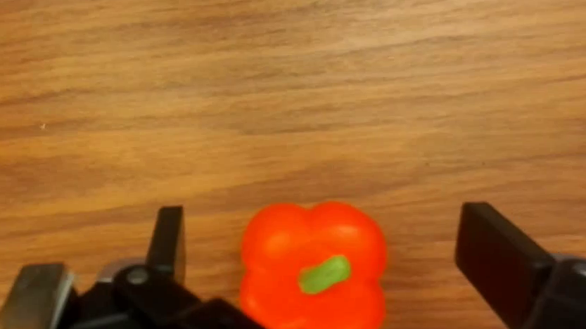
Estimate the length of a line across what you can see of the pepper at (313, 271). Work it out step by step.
True span ~ 4.9 cm
Endpoints: (244, 271), (383, 271)
Span in the image = 383 - 244 = 139 px
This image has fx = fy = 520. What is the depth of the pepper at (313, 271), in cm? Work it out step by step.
Depth = focal length * true span / span in the image = 520 * 4.9 / 139 = 18.3 cm
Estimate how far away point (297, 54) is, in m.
0.217
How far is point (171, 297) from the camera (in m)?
0.107
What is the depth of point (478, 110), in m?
0.204
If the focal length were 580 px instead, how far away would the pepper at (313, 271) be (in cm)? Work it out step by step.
Depth = focal length * true span / span in the image = 580 * 4.9 / 139 = 20.4 cm
